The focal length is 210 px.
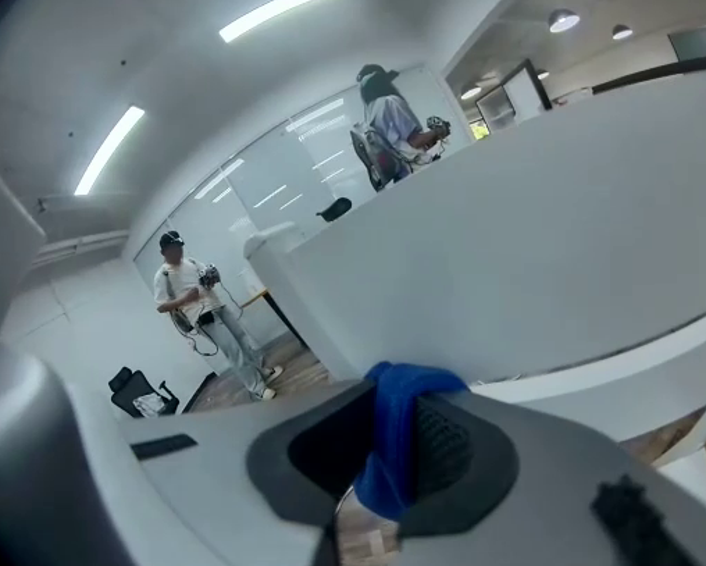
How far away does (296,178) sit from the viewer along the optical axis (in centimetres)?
247.5

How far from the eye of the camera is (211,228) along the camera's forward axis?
2.61m

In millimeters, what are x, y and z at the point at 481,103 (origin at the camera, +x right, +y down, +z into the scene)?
(1025, -1541, 1210)

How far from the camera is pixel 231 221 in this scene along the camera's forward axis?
2594 mm

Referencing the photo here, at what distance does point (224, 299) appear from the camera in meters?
2.84

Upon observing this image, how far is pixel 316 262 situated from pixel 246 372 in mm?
2003

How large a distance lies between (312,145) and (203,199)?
1621 millimetres

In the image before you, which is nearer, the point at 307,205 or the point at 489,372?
the point at 489,372

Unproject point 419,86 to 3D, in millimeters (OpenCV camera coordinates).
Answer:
(787, -2690, 2100)

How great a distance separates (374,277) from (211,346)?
3.91 m

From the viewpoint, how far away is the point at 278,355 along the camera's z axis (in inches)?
96.34

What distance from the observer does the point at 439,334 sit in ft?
0.28

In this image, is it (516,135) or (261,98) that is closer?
(516,135)

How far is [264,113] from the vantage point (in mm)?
2216

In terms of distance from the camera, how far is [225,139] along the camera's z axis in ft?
7.53

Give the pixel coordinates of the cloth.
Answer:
(392, 440)

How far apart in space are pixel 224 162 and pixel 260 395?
276.5 cm

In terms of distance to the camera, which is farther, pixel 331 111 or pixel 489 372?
pixel 331 111
